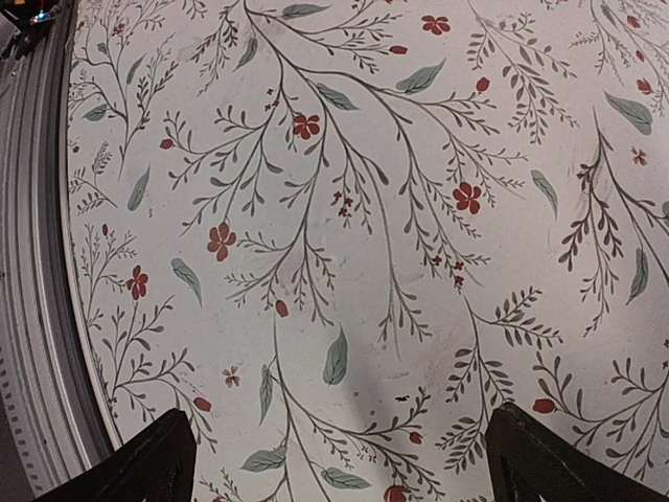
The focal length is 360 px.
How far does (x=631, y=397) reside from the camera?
0.391 ft

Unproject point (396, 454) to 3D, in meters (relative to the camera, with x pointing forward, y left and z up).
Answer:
(0.142, -0.028, -0.094)

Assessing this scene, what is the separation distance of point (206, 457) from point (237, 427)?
0.031m

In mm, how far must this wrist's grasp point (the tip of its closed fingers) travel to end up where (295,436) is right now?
74

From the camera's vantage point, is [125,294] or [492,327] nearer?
[492,327]

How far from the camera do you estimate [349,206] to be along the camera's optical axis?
0.164 m

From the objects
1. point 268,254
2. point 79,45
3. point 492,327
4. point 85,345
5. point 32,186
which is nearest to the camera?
point 492,327

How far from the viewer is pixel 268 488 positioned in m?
0.152

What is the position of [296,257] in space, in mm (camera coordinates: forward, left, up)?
(167, 19, -4)

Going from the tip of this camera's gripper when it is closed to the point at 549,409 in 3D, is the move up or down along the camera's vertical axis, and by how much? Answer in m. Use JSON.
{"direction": "down", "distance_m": 0.020}

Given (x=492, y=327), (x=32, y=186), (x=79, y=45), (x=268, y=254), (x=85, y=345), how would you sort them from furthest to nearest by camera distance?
(x=79, y=45) > (x=32, y=186) > (x=85, y=345) > (x=268, y=254) > (x=492, y=327)

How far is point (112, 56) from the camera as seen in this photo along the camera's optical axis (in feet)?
0.757

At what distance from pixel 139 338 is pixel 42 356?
0.395 ft

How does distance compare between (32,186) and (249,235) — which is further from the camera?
(32,186)

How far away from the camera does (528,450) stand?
0.072 meters

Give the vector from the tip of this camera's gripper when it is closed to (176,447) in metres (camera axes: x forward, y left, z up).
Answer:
(-0.009, 0.047, -0.004)

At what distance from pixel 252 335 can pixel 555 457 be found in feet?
0.456

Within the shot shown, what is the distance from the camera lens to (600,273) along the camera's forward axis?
13.3 centimetres

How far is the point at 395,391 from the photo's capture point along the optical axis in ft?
0.484

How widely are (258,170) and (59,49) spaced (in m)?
0.334

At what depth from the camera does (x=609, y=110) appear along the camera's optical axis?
0.461 ft

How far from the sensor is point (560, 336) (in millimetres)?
134

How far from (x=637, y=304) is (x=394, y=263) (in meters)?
0.123

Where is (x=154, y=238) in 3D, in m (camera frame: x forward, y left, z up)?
(0.188, 0.105, 0.005)

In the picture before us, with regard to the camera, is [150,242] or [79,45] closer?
[150,242]

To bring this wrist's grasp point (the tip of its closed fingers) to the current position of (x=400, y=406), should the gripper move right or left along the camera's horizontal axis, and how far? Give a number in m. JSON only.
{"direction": "right", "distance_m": 0.027}

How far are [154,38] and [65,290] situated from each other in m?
0.210
